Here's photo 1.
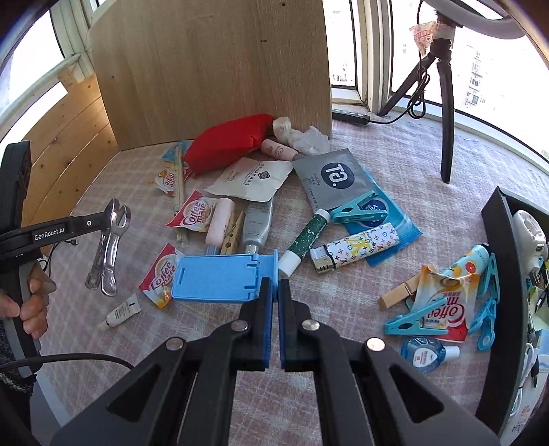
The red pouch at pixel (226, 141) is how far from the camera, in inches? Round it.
10
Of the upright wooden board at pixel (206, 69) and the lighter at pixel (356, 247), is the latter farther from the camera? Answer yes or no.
No
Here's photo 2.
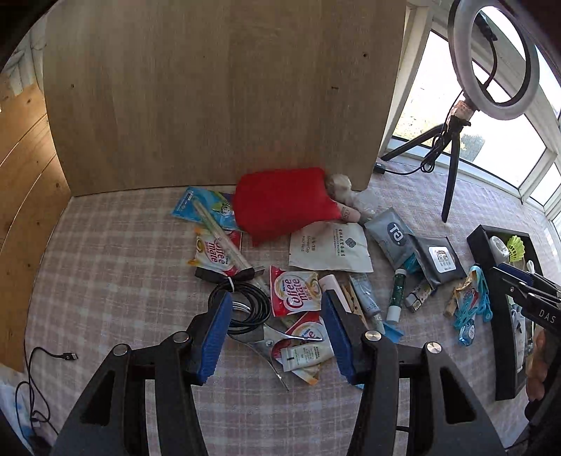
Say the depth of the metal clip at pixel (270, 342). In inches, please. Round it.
7
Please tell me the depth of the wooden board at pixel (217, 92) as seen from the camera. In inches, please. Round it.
8
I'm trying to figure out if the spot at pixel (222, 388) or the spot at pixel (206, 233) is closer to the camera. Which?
spot at pixel (222, 388)
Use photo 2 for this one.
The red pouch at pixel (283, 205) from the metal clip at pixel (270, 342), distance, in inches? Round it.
6
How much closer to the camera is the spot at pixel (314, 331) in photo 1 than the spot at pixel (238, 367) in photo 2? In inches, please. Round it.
4
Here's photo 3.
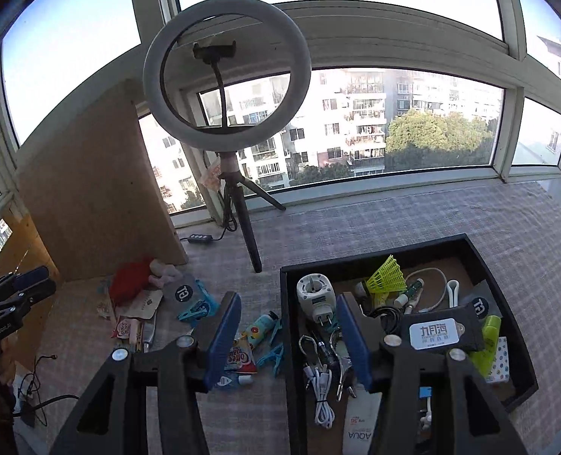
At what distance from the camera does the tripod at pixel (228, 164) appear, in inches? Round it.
15
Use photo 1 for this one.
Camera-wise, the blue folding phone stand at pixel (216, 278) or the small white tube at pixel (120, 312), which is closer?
blue folding phone stand
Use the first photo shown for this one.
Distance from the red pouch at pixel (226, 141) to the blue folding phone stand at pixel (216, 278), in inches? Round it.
7
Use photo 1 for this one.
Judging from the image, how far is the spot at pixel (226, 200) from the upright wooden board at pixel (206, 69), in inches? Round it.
9
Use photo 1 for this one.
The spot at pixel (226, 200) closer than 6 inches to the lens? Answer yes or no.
No
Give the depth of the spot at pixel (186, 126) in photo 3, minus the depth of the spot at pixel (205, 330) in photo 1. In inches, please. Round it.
6
